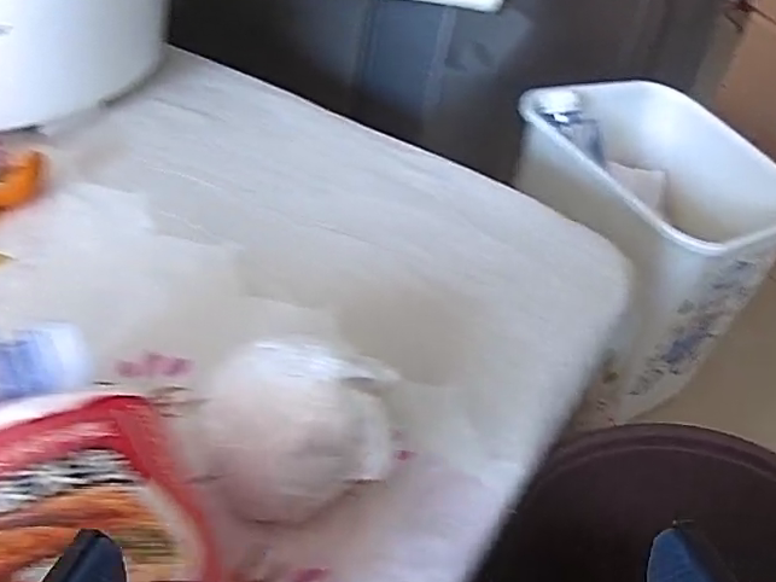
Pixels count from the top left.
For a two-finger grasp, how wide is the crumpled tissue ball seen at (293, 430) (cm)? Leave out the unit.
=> 6.3
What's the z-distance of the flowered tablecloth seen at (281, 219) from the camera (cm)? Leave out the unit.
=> 36.3
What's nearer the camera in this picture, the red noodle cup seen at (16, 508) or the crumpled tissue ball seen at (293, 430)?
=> red noodle cup
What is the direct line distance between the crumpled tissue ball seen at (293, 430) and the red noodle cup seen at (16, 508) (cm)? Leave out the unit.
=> 9.5
